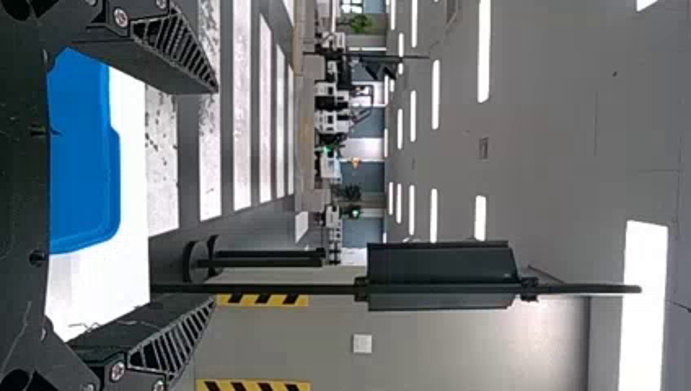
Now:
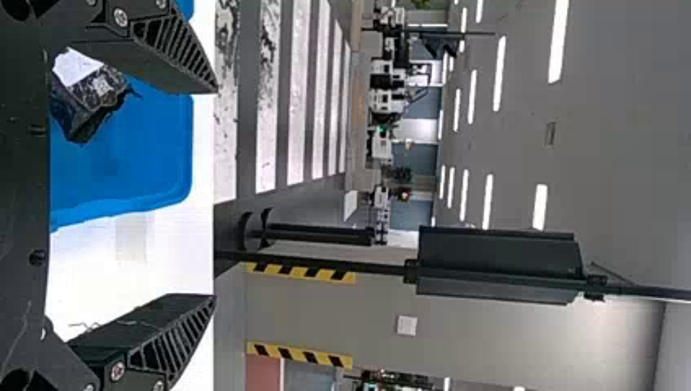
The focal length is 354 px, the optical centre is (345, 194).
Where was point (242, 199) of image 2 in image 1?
[184, 228]
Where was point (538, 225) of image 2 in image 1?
[480, 235]
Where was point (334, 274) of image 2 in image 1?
[286, 299]
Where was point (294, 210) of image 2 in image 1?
[242, 236]
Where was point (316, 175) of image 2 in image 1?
[265, 198]
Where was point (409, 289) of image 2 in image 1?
[361, 307]
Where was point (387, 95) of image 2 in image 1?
[332, 116]
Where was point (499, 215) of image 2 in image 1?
[445, 228]
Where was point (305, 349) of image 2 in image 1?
[260, 380]
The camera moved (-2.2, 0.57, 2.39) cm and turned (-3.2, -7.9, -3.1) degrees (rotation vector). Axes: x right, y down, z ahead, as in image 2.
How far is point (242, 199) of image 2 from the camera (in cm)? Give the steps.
Match in image 1: (184, 228)
Lens distortion: small
With the camera's turn undone = (184, 228) rotated by (3.2, 7.9, 3.1) degrees = (239, 200)
Disparity in x = 239 - 242 = -3 px, too small to triangulate
Depth by eye ≈ 244.2 cm
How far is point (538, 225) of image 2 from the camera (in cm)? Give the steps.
Match in image 1: (480, 235)
Lens distortion: small
With the camera's turn undone = (480, 235) rotated by (3.2, 7.9, 3.1) degrees = (536, 226)
Disparity in x = 536 - 538 = -2 px, too small to triangulate
Depth by eye ≈ 413.9 cm
